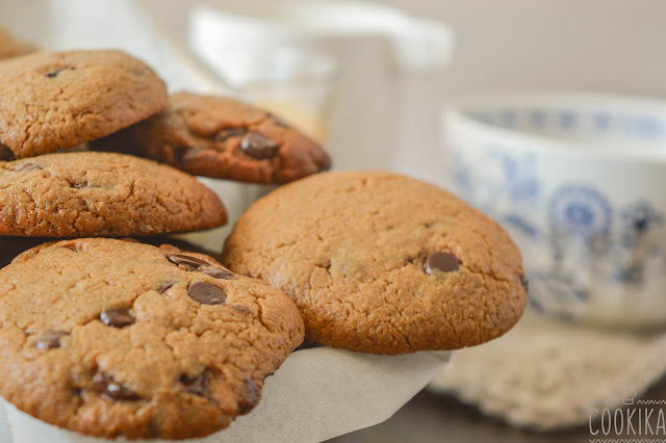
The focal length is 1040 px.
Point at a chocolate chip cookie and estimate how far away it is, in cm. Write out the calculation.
Location: (381, 262)
Opposite edges: (235, 227), (524, 295)
Size in the image = sqrt((524 - 235)^2 + (295 - 227)^2) = 297 px
Physical size ≈ 7.9 cm
Depth = focal length * physical size / size in the image = 1040 * 7.9 / 297 = 27.7 cm
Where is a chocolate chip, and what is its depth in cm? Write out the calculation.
Location: (112, 388)
Opposite edges: (93, 378), (136, 399)
Size in the image = sqrt((136 - 93)^2 + (399 - 378)^2) = 48 px
Physical size ≈ 1.0 cm
Depth = focal length * physical size / size in the image = 1040 * 1.0 / 48 = 21.7 cm
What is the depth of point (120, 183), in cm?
26.7
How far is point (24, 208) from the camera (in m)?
0.254
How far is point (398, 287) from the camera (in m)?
0.264
